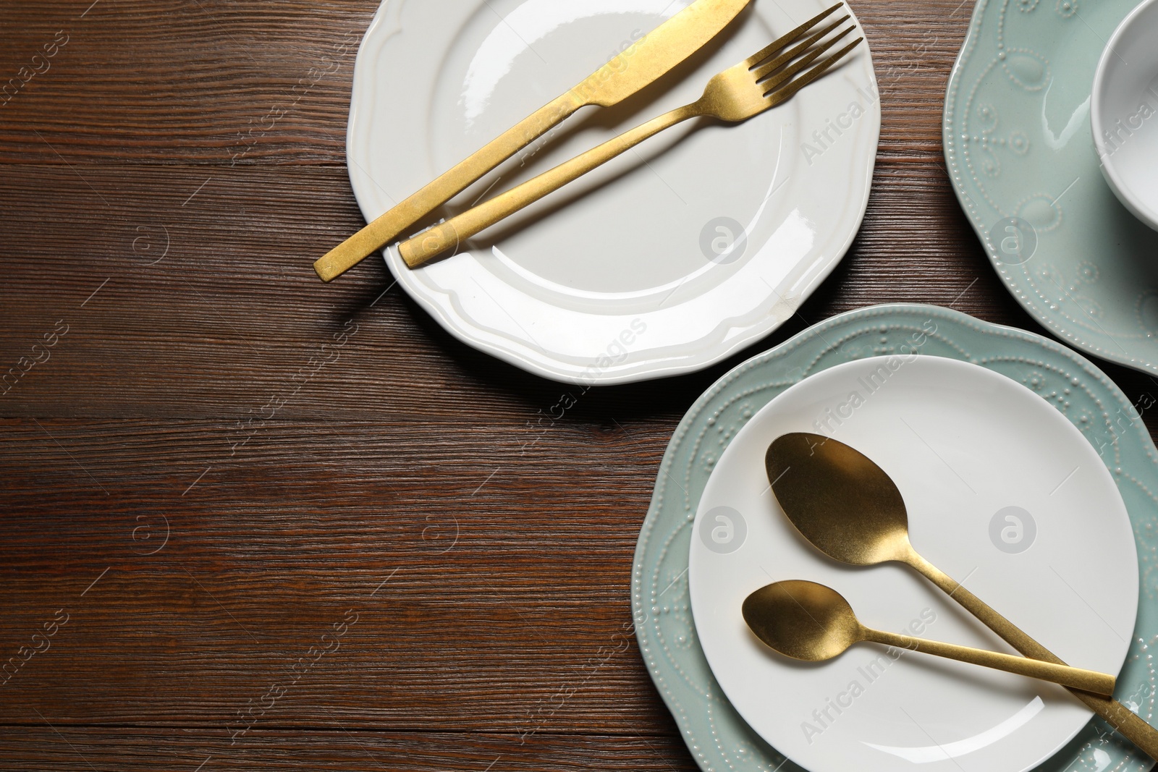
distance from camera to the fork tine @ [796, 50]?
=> About 0.328 m
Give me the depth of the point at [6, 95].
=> About 0.361 m
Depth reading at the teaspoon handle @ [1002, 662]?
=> About 0.300 m
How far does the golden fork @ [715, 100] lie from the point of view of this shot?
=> About 0.333 m
